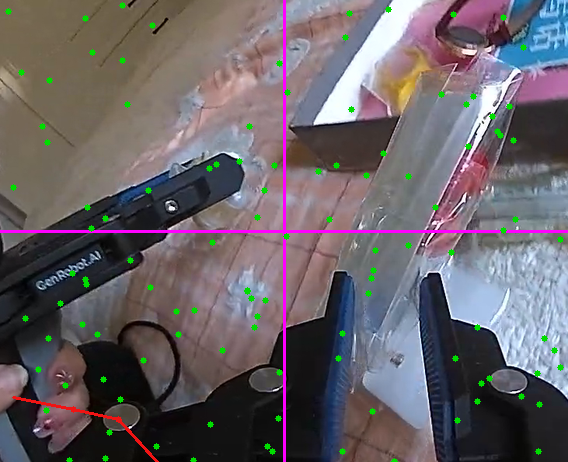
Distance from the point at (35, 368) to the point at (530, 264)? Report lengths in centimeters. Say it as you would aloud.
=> Twenty-one centimetres
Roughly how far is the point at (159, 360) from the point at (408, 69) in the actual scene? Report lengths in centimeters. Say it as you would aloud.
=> Twenty-seven centimetres
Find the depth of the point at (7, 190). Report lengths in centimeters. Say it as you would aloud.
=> One hundred ninety-five centimetres
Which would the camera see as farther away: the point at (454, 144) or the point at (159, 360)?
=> The point at (159, 360)
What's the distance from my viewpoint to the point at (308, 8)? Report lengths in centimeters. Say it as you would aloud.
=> Fifty-four centimetres
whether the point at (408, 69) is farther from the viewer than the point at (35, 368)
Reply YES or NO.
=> YES
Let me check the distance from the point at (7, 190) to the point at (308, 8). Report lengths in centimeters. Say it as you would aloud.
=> One hundred ninety-three centimetres
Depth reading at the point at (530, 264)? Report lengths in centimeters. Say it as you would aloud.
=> Seventeen centimetres
